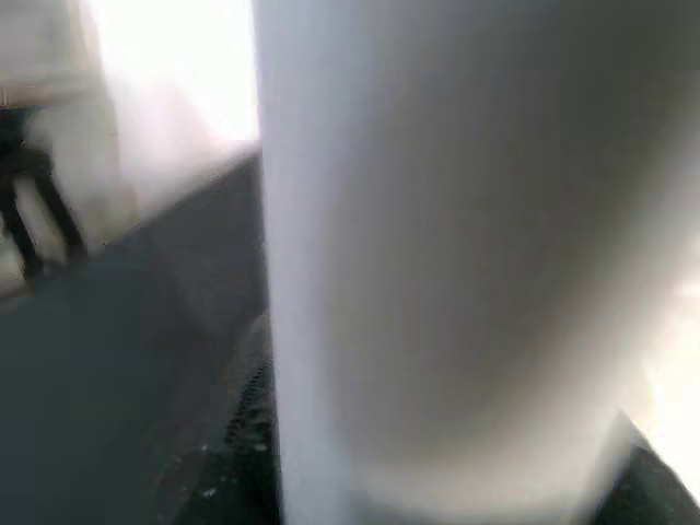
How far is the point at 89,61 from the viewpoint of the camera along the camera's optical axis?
0.796 meters

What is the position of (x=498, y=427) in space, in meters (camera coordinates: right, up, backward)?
(0.018, -0.021, -0.054)

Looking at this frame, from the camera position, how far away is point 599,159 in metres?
0.038

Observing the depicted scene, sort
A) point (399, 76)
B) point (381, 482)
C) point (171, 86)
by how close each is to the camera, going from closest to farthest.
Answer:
1. point (399, 76)
2. point (381, 482)
3. point (171, 86)

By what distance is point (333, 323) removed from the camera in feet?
0.162

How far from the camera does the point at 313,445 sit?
0.060 metres

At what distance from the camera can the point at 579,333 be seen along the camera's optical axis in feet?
0.158

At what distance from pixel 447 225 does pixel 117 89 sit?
0.932m

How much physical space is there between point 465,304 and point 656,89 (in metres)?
0.025

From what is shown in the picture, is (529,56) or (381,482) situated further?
(381,482)

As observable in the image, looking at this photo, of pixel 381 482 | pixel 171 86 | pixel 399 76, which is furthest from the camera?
pixel 171 86

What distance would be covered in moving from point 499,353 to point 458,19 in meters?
0.034

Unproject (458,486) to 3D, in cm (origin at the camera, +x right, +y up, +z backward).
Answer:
(1.5, -3.1, -6.0)

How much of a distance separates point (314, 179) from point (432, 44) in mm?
15

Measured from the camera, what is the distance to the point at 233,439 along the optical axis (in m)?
0.063

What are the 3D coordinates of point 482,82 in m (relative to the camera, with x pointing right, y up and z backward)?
(0.011, 0.015, -0.038)

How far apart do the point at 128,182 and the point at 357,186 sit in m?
0.991

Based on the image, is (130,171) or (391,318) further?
(130,171)

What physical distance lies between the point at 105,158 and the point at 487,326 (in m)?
1.004

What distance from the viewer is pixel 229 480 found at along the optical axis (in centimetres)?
6.1

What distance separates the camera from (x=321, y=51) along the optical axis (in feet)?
0.220

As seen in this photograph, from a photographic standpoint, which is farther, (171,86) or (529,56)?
(171,86)

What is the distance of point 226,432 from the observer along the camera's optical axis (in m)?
0.063
